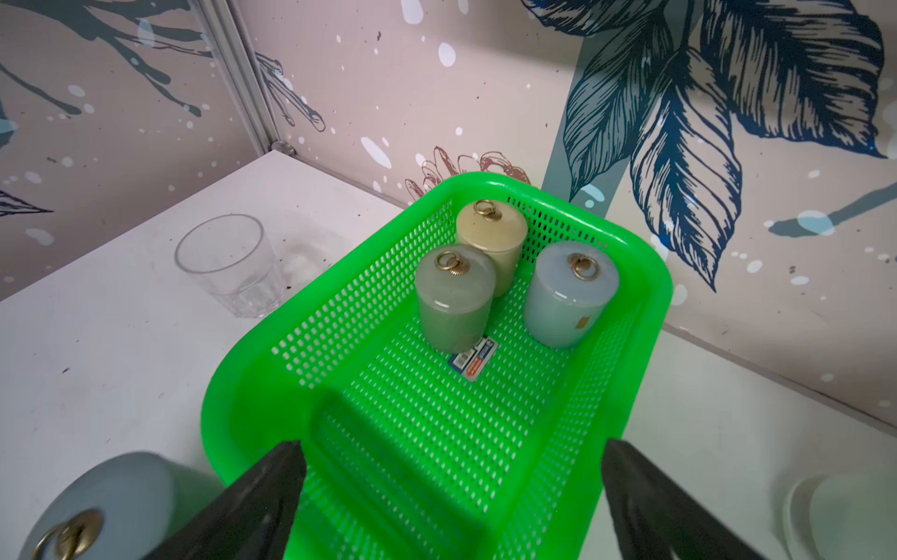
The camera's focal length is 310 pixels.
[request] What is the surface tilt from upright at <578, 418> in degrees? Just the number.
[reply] 11
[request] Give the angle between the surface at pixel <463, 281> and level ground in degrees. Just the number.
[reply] 19
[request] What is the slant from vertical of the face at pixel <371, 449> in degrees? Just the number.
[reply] 88
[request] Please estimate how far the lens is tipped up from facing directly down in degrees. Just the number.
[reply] 40
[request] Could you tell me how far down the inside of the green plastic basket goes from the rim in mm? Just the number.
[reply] 94
